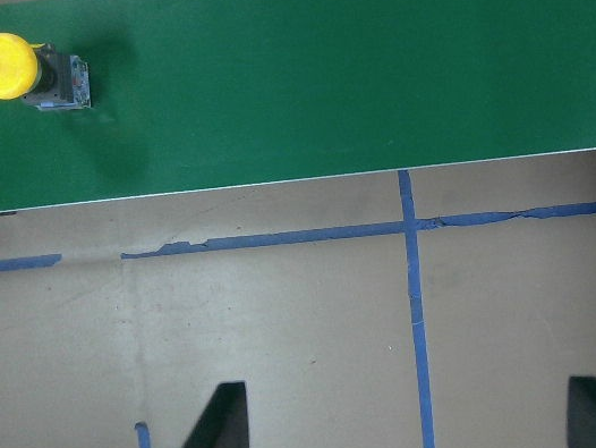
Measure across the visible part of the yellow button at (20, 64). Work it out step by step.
Physical span ≈ 3.4 cm
Edges: (20, 37), (20, 96)
Apparent span = 96 - 37 = 59 px
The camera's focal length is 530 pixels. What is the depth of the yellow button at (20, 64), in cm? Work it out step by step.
Distance = focal length · physical span / apparent span = 530 · 3.4 / 59 = 30.5 cm
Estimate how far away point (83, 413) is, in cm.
45.9
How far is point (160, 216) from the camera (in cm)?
45.3
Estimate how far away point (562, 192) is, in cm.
45.3
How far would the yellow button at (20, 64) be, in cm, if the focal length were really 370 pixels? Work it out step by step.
Distance = focal length · physical span / apparent span = 370 · 3.4 / 59 = 21.3 cm
